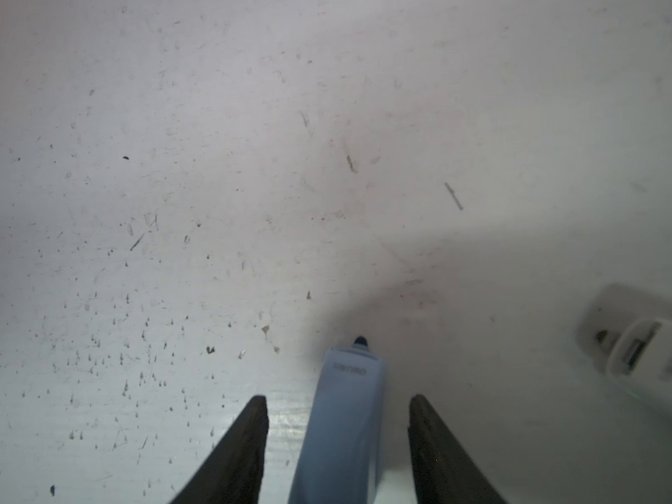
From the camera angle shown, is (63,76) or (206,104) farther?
(63,76)

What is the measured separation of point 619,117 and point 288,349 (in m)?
0.155

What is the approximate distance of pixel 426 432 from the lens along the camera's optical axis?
77 mm

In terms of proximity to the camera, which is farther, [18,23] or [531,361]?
[18,23]

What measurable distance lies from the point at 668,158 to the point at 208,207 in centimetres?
18.7

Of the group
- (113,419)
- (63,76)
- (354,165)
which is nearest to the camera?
(354,165)

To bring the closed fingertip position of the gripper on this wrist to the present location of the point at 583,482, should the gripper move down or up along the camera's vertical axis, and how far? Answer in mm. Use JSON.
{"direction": "down", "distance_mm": 26}

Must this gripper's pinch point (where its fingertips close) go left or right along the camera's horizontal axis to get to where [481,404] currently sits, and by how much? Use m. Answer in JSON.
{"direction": "right", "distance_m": 0.055}

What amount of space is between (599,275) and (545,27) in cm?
9.3

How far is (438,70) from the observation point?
120mm

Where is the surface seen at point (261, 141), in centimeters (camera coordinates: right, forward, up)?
(-3.6, 13.8, 5.1)

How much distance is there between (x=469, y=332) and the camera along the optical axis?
11.0cm

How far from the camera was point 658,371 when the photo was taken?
0.261ft

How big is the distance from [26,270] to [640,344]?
294 mm

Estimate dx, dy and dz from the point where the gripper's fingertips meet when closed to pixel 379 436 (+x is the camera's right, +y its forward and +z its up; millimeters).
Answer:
(18, 20, -21)

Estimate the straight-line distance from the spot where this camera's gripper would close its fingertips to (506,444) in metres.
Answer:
0.066

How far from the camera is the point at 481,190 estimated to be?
0.113 m

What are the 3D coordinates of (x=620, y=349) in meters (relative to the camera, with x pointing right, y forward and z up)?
(0.095, 0.094, -0.030)

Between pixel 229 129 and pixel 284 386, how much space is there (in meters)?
0.120

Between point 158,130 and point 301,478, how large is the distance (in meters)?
0.167

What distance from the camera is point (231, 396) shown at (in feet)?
0.435

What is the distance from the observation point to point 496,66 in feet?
0.377

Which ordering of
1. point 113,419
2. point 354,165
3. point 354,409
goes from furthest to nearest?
point 113,419
point 354,165
point 354,409

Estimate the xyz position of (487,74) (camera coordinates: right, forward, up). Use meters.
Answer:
(0.063, 0.115, 0.069)

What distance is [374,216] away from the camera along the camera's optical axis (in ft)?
0.401

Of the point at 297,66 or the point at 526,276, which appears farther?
the point at 297,66

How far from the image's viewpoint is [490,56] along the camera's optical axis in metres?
0.116
